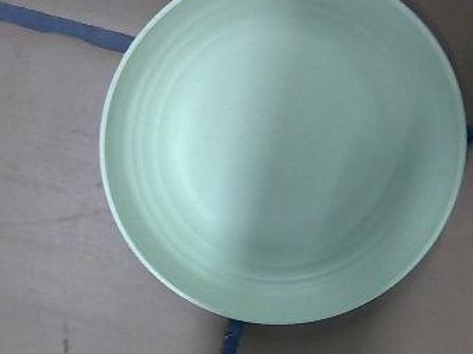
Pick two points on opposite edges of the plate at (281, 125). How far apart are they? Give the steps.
True size ≈ 19.9 cm
Opposite edges: (101, 143), (465, 143)
Size in pixels = 465 - 101 = 364 px
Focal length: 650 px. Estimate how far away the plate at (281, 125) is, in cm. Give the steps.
Depth = focal length * true size / size in pixels = 650 * 19.9 / 364 = 35.5 cm
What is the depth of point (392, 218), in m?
0.381
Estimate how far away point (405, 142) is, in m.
0.371
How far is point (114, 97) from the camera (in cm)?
35.1
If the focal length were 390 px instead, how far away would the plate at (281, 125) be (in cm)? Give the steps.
Depth = focal length * true size / size in pixels = 390 * 19.9 / 364 = 21.3 cm
